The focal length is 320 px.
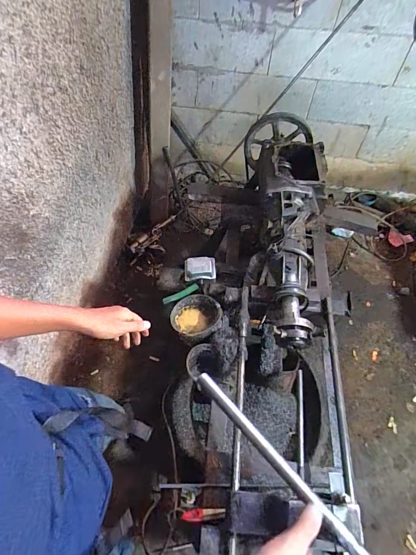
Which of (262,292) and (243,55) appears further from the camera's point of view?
(243,55)

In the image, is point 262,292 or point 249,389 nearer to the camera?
point 262,292

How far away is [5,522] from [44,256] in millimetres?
925

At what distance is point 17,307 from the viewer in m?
0.455

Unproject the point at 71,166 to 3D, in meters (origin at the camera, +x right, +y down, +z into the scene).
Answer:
(-0.488, -0.397, 1.108)

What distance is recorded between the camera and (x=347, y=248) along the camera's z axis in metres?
1.767

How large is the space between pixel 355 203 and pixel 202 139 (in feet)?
3.161

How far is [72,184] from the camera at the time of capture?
3.711 feet

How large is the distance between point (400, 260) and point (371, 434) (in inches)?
36.54

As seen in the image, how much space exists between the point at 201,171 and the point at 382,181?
1066mm

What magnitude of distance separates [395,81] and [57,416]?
5.951 ft

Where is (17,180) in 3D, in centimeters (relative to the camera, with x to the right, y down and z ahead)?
(-53.3, -27.1, 86.2)

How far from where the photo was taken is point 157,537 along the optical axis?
1059mm

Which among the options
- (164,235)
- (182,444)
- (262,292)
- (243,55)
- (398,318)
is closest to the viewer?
(262,292)

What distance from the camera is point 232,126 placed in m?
1.731

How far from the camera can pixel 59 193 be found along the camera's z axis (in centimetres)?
106.5

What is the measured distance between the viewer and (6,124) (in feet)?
2.579

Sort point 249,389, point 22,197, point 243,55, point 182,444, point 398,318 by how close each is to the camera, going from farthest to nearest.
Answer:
point 398,318 > point 243,55 > point 249,389 > point 182,444 > point 22,197

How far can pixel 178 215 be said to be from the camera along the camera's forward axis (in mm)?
1767

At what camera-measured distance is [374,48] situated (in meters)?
1.326

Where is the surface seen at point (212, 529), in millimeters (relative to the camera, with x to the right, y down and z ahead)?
(6, 422, 540)

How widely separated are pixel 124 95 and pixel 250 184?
79.2 centimetres

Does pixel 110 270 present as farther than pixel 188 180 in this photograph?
No
